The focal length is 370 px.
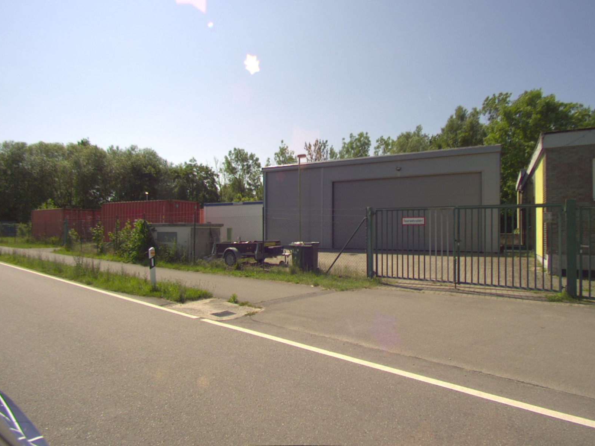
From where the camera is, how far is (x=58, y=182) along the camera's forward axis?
216 feet

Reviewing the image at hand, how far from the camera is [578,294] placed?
7.25 m

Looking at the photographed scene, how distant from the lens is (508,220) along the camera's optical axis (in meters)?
8.03

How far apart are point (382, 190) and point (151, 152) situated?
57060mm

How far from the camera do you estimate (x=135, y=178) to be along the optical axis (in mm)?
61675

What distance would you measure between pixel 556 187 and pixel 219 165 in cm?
6102

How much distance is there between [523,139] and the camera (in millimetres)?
37423

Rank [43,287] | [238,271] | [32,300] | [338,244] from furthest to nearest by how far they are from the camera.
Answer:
[338,244] → [238,271] → [43,287] → [32,300]

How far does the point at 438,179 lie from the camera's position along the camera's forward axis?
16838 mm

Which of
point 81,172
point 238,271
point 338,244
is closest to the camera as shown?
point 238,271

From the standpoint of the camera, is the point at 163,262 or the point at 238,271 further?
the point at 163,262

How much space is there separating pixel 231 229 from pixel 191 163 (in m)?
47.6

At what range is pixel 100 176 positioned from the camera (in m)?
64.0

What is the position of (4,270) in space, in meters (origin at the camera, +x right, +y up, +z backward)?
(-11.32, -1.77, -14.43)

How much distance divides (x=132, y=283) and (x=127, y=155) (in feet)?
190

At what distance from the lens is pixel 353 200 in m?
18.8

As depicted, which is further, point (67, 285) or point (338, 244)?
point (338, 244)

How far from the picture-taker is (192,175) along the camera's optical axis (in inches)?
2380

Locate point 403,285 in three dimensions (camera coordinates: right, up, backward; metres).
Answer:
(2.68, -1.54, -9.34)

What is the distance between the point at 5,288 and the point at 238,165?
59433 millimetres

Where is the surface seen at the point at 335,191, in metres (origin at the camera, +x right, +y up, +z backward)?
(1.98, 1.57, -19.21)

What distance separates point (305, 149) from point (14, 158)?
46.2m

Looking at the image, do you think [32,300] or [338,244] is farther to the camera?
[338,244]
